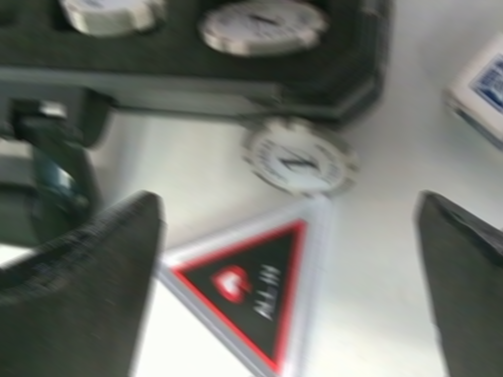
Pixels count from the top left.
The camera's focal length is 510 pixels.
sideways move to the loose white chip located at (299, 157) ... right: 0.3 cm
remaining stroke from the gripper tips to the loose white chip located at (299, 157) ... 2.4 cm
